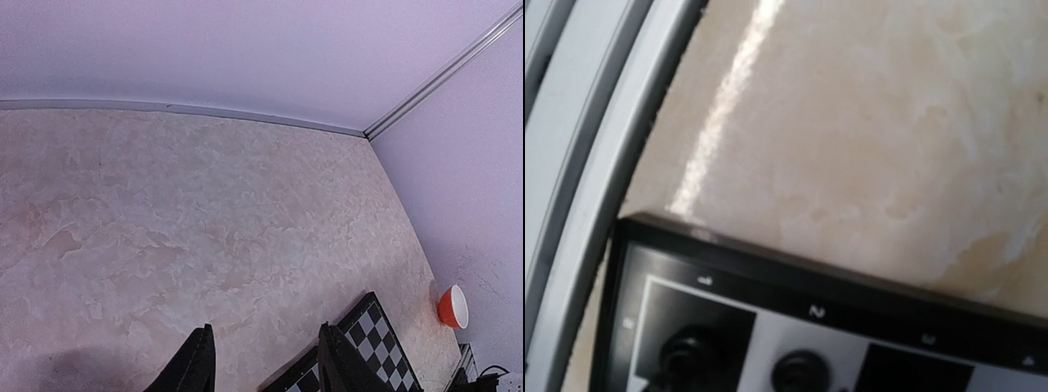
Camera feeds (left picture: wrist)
measured distance the point at (83, 246) to the board at (378, 327) (cm) = 45
closer: the point at (147, 232) or the board at (378, 327) = point at (147, 232)
the point at (423, 222) camera depth (cm) = 76
more distant: the point at (169, 89) or the point at (449, 369) = point at (449, 369)
